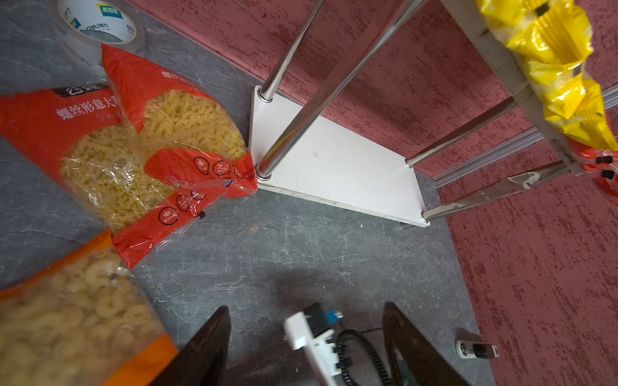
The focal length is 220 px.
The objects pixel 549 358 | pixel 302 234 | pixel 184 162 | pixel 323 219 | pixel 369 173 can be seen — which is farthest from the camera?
pixel 549 358

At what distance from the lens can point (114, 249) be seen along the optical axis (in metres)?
0.24

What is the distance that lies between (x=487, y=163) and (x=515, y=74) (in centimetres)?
75.2

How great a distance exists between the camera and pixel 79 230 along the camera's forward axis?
0.815ft

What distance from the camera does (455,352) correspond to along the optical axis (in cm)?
53.4

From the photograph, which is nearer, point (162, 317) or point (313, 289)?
point (162, 317)

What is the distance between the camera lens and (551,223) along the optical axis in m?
0.61

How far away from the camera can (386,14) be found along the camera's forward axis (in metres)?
0.16

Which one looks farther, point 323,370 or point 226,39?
point 226,39

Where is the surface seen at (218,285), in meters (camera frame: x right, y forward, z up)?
(-0.124, 0.304, -0.123)

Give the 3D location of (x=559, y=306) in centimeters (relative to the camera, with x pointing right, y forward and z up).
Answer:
(65.6, 56.3, -27.8)

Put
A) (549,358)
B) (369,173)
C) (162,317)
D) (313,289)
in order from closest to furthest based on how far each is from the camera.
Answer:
(162,317), (313,289), (369,173), (549,358)

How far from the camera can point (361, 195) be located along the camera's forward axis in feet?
1.51

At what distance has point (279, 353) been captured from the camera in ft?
1.03

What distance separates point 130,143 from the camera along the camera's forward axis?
0.25 meters

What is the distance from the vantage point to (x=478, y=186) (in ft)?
2.61

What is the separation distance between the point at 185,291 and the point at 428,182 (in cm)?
85.2

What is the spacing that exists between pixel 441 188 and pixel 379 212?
59.2 centimetres

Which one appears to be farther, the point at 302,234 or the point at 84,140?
the point at 302,234

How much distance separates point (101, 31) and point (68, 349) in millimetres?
417

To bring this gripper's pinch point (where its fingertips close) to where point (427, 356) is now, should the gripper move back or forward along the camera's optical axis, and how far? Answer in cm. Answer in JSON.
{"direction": "back", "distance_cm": 3.0}

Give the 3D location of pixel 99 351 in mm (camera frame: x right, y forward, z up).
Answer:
(-196, 206, -142)

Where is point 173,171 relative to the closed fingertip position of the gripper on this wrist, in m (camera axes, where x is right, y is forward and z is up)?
(-0.131, 0.121, 0.070)

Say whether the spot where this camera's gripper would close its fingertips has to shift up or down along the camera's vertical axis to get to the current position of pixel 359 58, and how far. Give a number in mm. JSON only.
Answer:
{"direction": "up", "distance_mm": 154}

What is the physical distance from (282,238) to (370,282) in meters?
0.22

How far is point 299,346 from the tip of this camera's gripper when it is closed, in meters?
0.18

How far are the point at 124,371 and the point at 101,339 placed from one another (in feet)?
0.12
